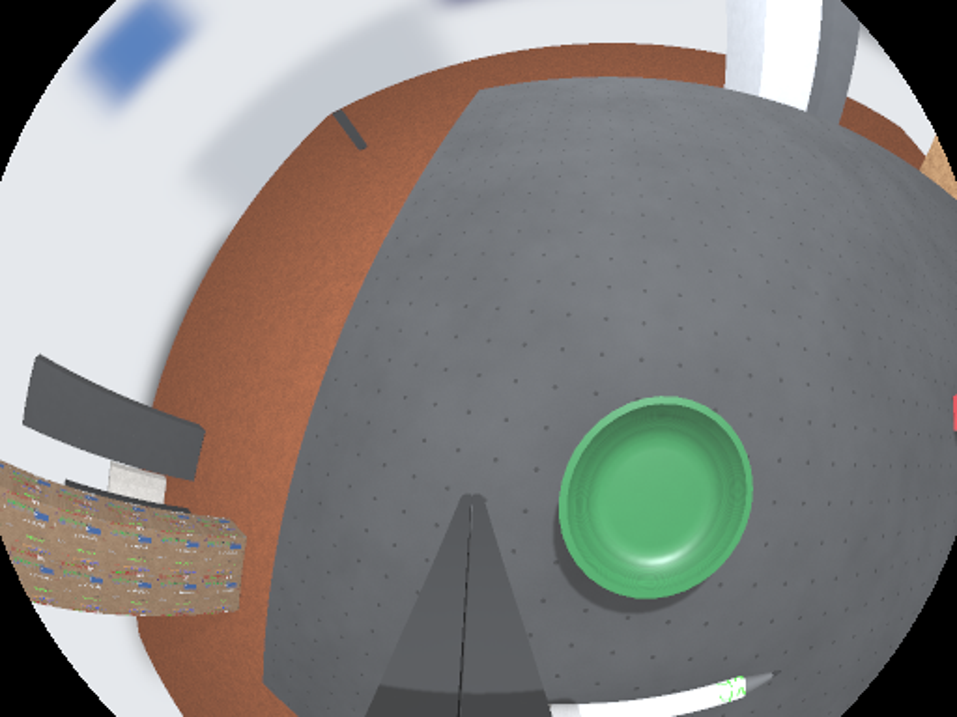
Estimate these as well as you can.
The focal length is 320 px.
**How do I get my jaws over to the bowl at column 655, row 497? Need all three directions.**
Move the gripper 2.8 inches to the right, 0.0 inches down and 0.2 inches back.

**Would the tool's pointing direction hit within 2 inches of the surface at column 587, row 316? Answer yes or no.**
No

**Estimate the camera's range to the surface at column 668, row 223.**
5.9 inches.

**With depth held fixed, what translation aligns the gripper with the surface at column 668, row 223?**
Translate 4.4 inches to the right and 4.6 inches up.

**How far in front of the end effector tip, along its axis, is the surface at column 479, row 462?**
The surface at column 479, row 462 is 1.1 inches ahead.

